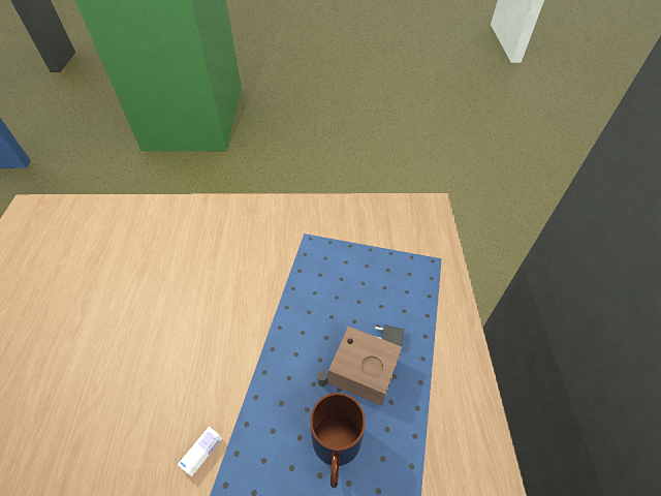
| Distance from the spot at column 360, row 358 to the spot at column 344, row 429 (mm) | 111 millimetres |
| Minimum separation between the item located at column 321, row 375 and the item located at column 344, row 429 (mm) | 47 millimetres |
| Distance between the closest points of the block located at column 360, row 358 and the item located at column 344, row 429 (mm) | 37 millimetres |
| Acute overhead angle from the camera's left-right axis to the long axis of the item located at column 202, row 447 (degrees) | 56° |
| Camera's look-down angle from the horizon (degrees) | 52° |
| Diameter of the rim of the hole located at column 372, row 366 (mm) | 36 millimetres |
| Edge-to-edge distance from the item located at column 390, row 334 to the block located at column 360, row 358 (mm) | 14 millimetres |
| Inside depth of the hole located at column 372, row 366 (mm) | 5 millimetres |
